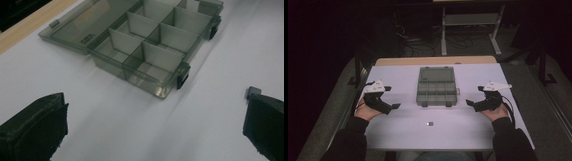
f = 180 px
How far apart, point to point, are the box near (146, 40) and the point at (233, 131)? Around 165mm, point to point.
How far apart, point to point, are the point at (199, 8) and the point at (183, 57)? Around 145mm, point to point.
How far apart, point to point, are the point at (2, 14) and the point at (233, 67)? Around 2055mm, point to point.
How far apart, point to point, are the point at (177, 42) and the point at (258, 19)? Around 174mm, point to point.
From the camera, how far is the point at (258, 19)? 339mm from the camera.
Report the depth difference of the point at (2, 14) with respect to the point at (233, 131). I'd say 1435mm.
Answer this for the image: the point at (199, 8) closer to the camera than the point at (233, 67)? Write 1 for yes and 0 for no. 0
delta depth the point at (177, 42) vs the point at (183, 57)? 51mm behind.
